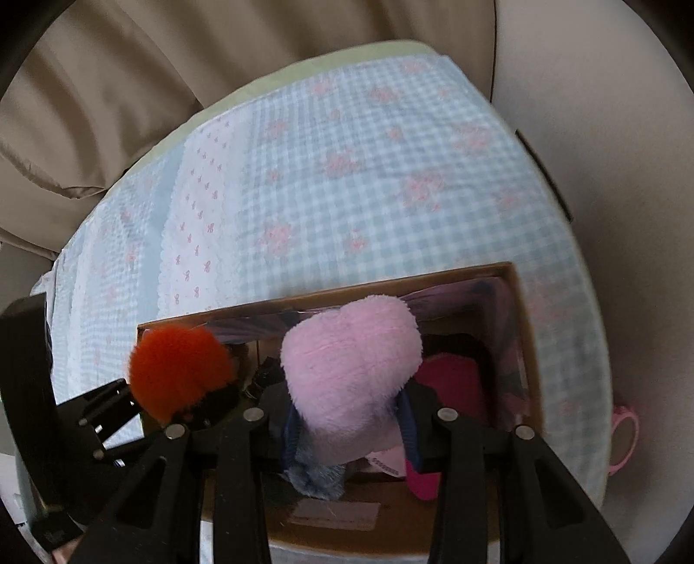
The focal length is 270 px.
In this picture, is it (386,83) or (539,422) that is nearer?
(539,422)

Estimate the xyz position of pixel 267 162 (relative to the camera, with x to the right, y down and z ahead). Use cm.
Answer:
(-11.0, -18.5, 32.1)

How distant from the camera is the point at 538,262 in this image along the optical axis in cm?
19.4

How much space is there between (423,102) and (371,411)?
0.37 m

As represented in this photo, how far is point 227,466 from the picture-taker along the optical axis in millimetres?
54

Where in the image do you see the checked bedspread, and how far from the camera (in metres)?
[347,182], 0.273 metres

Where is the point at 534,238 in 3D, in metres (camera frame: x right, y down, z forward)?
(0.173, -0.054, 0.198)

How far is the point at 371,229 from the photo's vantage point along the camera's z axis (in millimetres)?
251

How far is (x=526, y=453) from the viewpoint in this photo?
5.4 centimetres

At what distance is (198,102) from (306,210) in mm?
614

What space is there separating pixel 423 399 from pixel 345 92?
1.384ft

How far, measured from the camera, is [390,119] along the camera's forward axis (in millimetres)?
282

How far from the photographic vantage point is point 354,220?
0.850 feet

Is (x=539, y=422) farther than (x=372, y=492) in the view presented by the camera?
No

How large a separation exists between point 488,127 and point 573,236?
0.16m

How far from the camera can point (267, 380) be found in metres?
0.22

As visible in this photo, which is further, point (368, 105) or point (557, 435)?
point (368, 105)

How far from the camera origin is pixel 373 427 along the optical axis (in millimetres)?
96
